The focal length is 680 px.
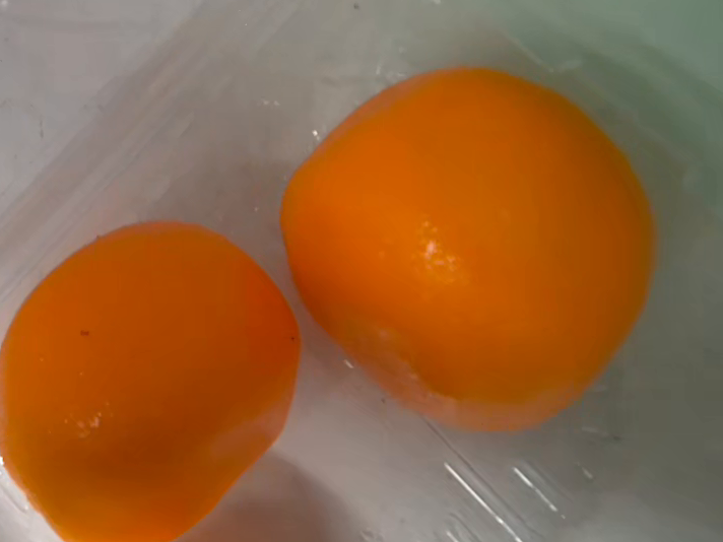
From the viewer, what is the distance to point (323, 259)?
14.9 centimetres

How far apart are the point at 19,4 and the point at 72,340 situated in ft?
0.442

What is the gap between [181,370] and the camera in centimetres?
13.1

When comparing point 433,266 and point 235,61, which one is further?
point 235,61

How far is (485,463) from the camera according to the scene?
0.207 m

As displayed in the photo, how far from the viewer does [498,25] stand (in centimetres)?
22.6

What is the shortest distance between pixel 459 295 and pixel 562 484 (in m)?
0.090

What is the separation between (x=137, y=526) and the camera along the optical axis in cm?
13.6

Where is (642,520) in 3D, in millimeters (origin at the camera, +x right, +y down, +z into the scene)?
(67, 61, 210)

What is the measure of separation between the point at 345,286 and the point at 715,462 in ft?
0.392

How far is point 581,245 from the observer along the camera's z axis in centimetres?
14.3

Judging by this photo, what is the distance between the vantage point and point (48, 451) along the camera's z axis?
0.416ft

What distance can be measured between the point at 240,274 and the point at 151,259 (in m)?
0.019

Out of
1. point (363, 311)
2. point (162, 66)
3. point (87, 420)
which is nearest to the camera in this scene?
point (87, 420)

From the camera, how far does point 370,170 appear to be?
145mm

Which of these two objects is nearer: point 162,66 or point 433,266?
point 433,266

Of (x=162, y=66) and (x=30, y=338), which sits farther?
(x=162, y=66)

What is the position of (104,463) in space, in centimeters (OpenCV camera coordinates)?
(-5.0, 3.6, 12.7)

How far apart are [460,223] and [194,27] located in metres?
0.118

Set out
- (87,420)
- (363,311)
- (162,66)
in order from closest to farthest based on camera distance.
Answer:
(87,420), (363,311), (162,66)

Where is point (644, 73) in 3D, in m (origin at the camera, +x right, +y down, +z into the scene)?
(0.070, -0.049, 0.229)

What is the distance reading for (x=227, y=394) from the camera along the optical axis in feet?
0.448
